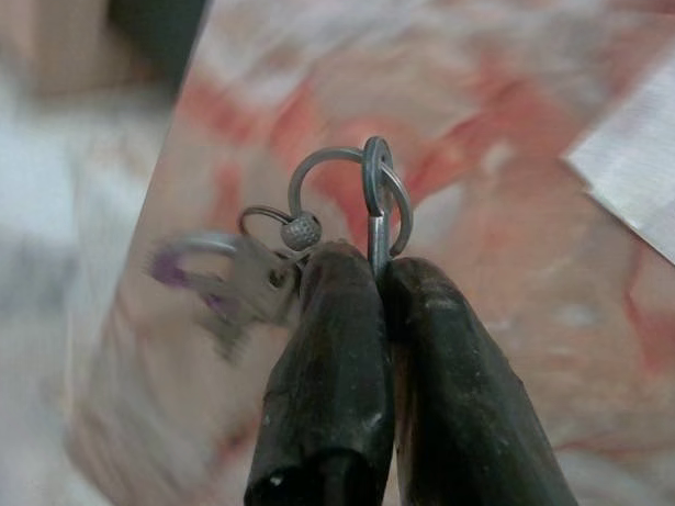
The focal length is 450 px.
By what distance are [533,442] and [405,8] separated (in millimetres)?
143

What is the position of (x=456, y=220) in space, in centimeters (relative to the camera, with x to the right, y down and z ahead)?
(4.6, -1.3, 17.3)

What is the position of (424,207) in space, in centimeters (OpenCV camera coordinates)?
(3.4, -1.8, 17.7)

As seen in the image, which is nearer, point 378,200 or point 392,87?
point 378,200

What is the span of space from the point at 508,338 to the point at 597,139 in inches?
3.38

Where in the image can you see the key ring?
(374,197)

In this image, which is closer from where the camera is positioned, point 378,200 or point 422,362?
point 422,362

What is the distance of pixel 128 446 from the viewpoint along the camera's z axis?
16.84 inches

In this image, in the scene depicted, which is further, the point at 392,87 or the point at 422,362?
the point at 392,87

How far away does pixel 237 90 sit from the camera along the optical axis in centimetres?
19.3

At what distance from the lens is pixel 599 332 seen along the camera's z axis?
0.549 feet

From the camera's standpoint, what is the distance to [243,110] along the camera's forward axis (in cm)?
19.6

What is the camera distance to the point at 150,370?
0.338 meters

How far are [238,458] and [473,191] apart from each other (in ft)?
0.908

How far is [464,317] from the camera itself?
0.068 metres

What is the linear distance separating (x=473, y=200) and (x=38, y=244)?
91.6cm

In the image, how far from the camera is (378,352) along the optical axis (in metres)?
0.062

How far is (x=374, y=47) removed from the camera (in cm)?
15.9
